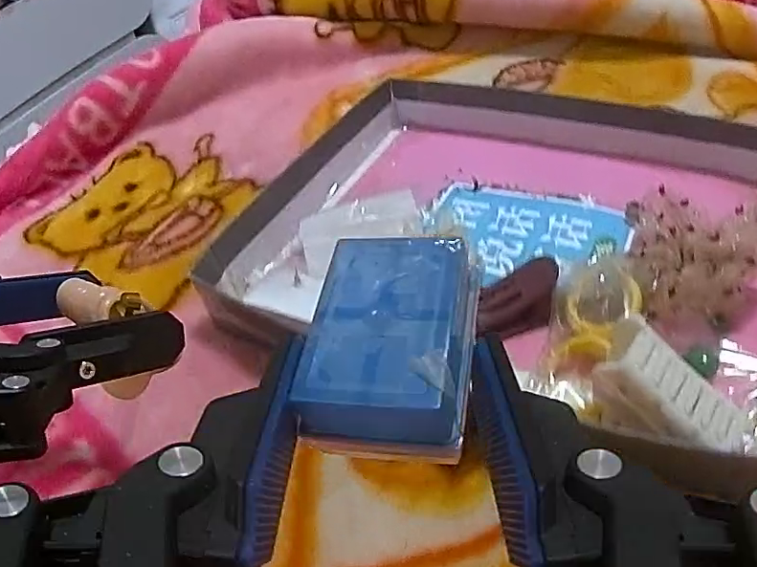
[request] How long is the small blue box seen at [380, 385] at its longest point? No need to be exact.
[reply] 44 millimeters
